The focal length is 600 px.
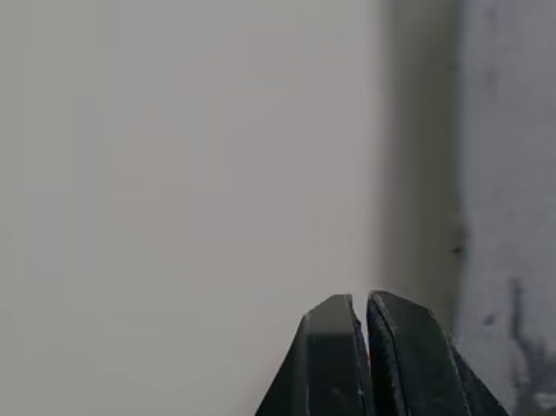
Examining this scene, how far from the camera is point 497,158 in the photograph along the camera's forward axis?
0.121 metres

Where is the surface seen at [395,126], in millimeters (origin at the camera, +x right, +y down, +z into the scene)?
(28, -19, 145)

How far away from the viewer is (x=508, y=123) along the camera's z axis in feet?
0.406

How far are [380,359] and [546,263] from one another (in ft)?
0.178

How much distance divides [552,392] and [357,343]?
47mm

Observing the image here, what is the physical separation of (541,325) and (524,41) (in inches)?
2.43

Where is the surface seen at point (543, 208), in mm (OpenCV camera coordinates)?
(52, 0, 117)

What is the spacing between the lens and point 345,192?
0.143 meters

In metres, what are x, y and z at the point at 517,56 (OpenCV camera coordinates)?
(0.051, -0.032, 0.129)

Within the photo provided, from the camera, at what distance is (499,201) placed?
0.118 meters

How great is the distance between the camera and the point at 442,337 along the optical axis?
7.8 cm

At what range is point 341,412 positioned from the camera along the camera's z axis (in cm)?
6.6

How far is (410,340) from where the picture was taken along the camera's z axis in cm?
7.6

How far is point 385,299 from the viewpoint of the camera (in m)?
0.090

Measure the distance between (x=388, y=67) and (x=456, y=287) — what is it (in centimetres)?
6.3

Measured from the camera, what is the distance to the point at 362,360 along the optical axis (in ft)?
0.251

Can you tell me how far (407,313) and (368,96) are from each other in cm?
8.0

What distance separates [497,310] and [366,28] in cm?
8.6
